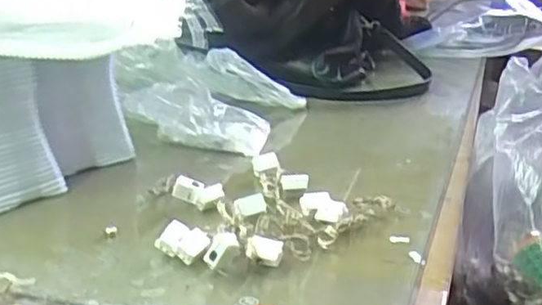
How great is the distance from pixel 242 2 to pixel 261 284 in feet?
1.692

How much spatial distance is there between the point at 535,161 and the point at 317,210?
0.754 feet

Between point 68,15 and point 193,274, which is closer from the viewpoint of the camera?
point 193,274

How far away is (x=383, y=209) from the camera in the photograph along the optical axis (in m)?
0.585

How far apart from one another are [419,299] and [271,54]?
58.5cm

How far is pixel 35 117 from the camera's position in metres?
0.651

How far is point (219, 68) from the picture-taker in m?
0.859

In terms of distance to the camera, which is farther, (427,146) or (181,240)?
(427,146)

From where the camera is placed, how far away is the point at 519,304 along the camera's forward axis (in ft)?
2.008

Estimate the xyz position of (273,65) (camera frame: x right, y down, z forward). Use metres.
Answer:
(0.004, -0.136, 1.003)

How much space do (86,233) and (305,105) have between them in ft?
1.223

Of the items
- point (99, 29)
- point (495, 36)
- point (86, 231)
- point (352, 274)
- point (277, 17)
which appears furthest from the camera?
point (495, 36)

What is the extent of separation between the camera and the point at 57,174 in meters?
0.670

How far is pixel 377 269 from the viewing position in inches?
20.28

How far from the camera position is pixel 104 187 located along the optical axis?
2.299 ft

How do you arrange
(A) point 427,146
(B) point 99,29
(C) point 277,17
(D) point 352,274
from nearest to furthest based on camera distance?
(D) point 352,274 < (B) point 99,29 < (A) point 427,146 < (C) point 277,17

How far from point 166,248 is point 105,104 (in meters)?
0.231

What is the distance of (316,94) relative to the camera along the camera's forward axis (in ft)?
2.920

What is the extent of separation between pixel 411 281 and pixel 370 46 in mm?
628

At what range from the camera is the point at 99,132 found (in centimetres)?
71.3

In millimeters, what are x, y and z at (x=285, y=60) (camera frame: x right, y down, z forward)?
(23, -138, 973)

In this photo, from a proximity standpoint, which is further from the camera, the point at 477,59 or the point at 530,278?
the point at 477,59

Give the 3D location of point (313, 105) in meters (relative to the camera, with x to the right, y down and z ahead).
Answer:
(0.060, -0.065, 0.883)
